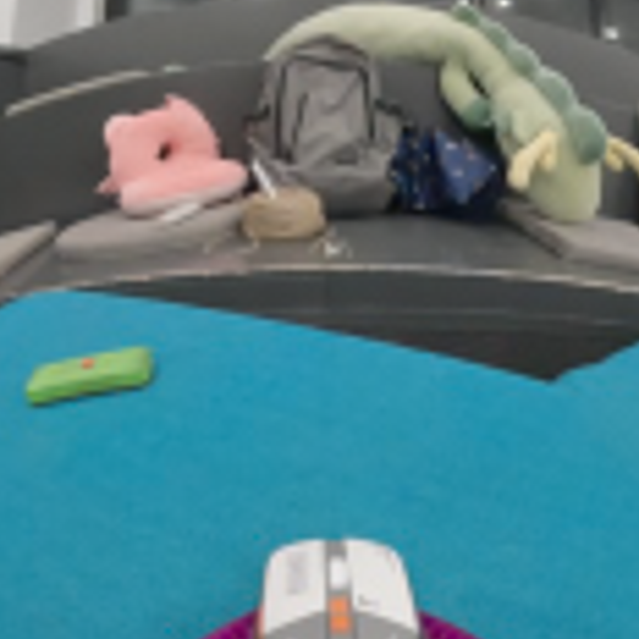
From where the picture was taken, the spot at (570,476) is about 26.3 centimetres away.
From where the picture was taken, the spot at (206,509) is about 24.4 centimetres away.
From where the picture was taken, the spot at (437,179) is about 104.4 centimetres away.
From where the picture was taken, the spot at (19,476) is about 26.9 centimetres away.
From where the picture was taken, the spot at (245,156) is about 118.2 centimetres away.
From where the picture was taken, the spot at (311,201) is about 86.3 centimetres away.
